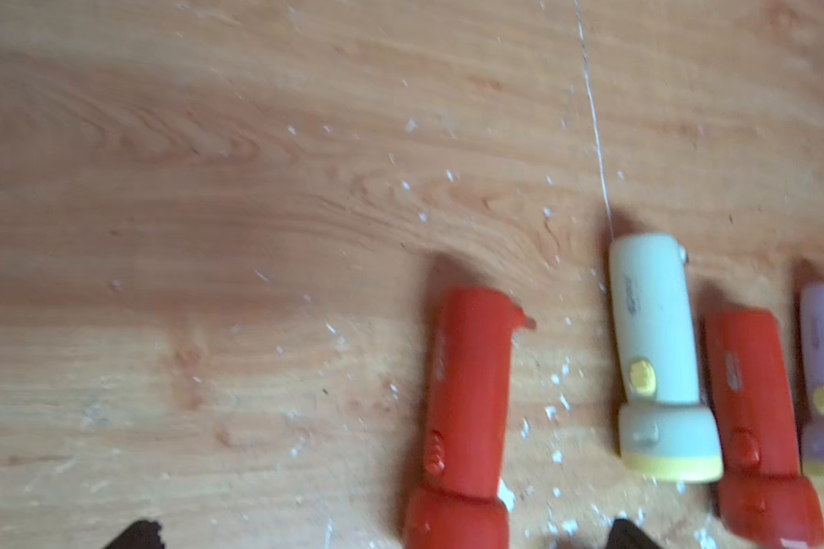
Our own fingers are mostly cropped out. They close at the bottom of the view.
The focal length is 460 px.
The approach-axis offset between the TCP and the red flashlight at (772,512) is 10.8 centimetres.
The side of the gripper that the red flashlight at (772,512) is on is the right.
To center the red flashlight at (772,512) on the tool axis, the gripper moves 21.6 centimetres right and 13.1 centimetres down.
